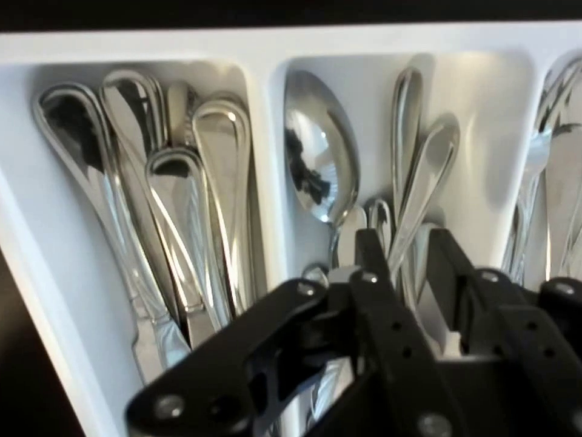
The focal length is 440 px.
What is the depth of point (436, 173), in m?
0.190
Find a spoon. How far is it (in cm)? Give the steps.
Location: (322, 161)
Edge pixels: (303, 71), (337, 228)
Size in pixels = √((337 - 303)² + (228 - 71)²) = 161 px
Physical size ≈ 7.3 cm
Distance from the camera = focal length × physical size / size in pixels = 440 × 7.3 / 161 = 20.0 cm
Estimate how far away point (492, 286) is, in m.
0.126
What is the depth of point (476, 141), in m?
0.180
